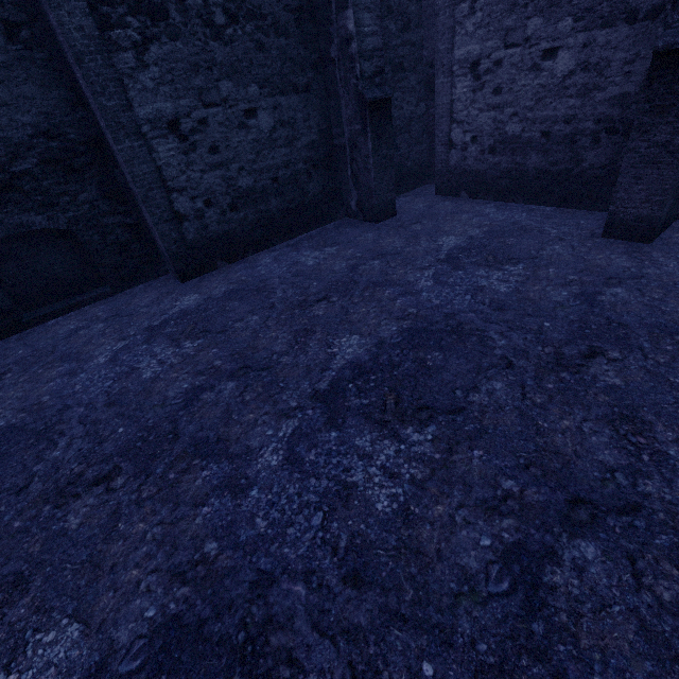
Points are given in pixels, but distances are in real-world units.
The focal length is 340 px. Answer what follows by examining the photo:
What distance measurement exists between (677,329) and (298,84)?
23.0 feet

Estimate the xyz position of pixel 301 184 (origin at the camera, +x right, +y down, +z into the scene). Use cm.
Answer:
(-80, -332, 724)

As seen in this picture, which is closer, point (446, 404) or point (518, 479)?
point (518, 479)

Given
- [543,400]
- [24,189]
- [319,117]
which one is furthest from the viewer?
[319,117]

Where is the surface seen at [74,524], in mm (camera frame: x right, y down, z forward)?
(-2120, 1483, 2719)

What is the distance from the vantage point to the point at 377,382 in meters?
3.47

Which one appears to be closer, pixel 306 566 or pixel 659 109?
pixel 306 566

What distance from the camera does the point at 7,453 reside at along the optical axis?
350 centimetres

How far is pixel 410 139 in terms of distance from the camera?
8.58 metres

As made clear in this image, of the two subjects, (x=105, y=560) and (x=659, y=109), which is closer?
(x=105, y=560)

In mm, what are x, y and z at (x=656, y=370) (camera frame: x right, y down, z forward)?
(2818, 279, 3021)

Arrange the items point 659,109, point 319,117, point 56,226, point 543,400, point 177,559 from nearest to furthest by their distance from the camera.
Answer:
point 177,559, point 543,400, point 659,109, point 56,226, point 319,117

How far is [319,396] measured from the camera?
136 inches

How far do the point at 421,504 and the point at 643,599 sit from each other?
1.22 m

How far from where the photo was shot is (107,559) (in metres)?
2.45

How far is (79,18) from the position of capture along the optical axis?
14.6 feet

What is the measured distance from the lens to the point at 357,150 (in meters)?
6.93

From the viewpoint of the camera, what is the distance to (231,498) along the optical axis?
269 centimetres

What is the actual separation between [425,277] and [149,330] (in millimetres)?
4287

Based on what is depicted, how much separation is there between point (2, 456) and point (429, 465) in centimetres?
424

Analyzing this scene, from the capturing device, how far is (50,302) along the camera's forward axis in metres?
6.29

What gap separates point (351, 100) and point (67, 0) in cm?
426

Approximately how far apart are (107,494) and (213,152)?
18.3ft
